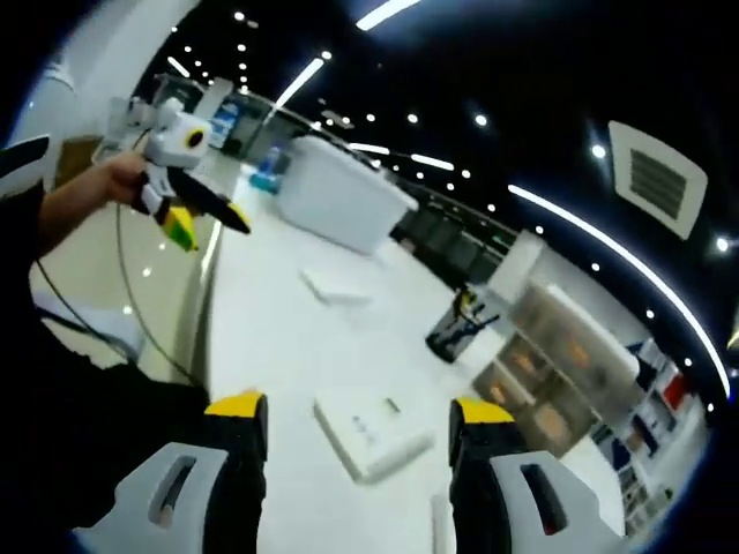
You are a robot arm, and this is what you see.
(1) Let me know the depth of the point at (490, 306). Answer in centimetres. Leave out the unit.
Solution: 209.7
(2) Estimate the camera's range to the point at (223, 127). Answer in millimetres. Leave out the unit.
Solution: 4717
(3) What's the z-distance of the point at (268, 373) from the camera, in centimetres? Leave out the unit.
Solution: 19.9
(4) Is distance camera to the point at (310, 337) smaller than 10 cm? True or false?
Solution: False
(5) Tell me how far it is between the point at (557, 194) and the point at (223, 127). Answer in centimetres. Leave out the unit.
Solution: 751.4
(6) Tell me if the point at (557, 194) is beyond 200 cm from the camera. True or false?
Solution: True
